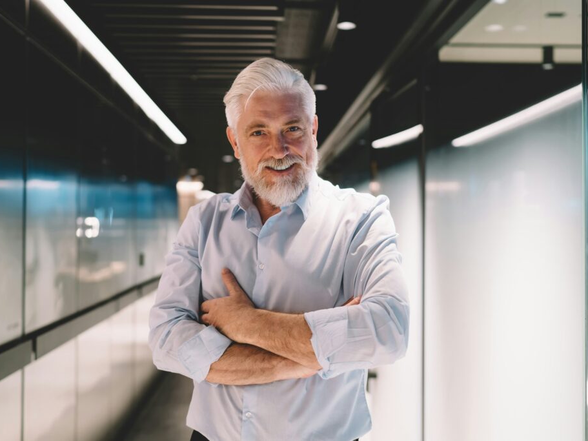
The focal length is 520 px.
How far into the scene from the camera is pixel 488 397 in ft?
7.33

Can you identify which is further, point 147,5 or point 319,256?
point 147,5

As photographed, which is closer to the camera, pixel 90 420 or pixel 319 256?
pixel 319 256

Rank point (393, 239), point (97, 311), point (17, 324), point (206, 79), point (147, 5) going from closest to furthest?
point (393, 239), point (17, 324), point (147, 5), point (97, 311), point (206, 79)

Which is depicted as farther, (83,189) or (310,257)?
(83,189)

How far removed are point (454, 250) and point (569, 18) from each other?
1.33m

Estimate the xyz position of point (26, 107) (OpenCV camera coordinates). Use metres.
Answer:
(-1.55, -0.66, 2.98)

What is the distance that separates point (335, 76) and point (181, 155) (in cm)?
564

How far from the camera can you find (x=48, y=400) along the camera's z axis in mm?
3345

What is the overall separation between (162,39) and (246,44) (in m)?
0.74

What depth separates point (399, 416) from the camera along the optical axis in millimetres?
3709

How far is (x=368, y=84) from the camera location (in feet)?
15.0

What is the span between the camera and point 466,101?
2.58m

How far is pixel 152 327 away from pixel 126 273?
4408 millimetres

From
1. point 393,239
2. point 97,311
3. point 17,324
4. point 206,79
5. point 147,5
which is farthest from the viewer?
point 206,79

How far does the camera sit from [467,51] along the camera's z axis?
2.57 metres

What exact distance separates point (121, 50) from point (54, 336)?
2.72 m

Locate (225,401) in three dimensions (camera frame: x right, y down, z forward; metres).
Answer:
(-0.20, 0.52, 1.49)

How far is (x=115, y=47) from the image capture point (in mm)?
4526

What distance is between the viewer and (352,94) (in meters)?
5.29

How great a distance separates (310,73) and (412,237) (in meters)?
3.21

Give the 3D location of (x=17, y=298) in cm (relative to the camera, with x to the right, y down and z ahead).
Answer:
(-153, 43, 285)

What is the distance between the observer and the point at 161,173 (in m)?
8.04
